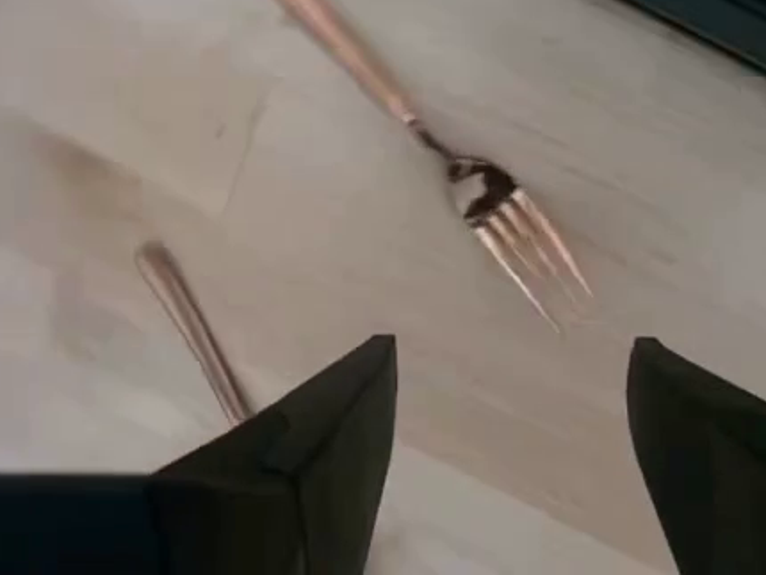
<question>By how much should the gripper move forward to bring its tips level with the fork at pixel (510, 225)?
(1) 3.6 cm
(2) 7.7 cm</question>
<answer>2</answer>
